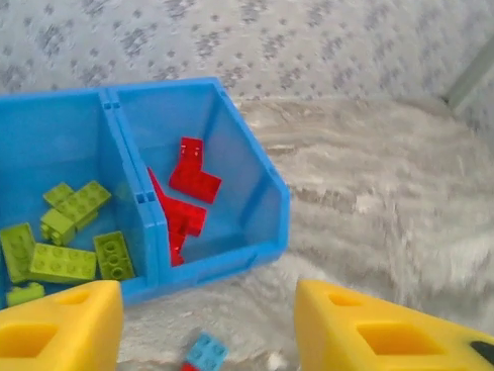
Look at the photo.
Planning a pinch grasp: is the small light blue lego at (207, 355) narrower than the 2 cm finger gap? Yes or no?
no
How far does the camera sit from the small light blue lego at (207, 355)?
385 mm
